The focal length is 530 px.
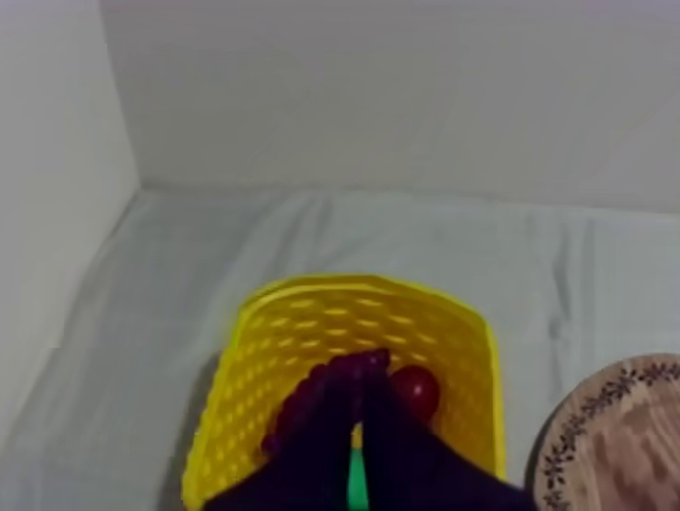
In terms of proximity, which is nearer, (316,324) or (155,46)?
(316,324)

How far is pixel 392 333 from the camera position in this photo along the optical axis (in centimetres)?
43.4

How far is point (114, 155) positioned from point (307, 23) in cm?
28.9

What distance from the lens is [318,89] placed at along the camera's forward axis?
57.9 cm

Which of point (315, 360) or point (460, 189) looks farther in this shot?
point (460, 189)

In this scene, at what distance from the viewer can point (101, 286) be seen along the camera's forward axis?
0.562 m

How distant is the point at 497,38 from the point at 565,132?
0.145 m

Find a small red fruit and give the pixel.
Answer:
(418,392)

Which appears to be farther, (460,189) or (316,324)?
(460,189)

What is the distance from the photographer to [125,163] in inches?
25.32

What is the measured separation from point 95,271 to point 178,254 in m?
0.106

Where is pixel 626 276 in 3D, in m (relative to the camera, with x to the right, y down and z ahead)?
(0.330, 0.024, 0.541)

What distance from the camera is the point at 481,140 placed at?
1.964 ft

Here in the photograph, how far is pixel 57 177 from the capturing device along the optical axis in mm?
494

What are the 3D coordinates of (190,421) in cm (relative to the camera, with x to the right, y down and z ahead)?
(-13.2, 14.6, 43.5)

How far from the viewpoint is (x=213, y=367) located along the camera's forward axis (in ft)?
1.572

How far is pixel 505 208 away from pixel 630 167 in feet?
0.581

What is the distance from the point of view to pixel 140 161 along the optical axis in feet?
2.195
